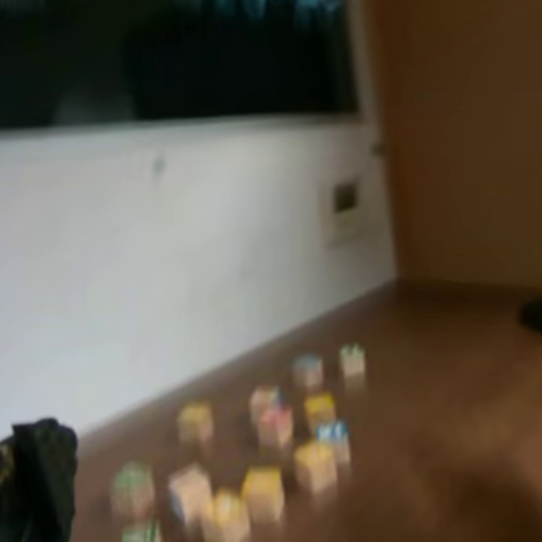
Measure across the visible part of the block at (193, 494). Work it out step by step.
Actual span ~ 3.9 cm
Edge pixels: (170, 499), (211, 491)
Span in pixels = sqrt((211 - 170)**2 + (499 - 491)**2) = 42 px
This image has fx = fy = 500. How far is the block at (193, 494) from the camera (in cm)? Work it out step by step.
Depth = focal length * actual span / span in pixels = 500 * 3.9 / 42 = 46.4 cm
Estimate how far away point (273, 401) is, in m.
0.638
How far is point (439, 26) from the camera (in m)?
0.992
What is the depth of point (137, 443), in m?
0.646
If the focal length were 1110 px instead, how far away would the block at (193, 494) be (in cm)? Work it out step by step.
Depth = focal length * actual span / span in pixels = 1110 * 3.9 / 42 = 103.1 cm
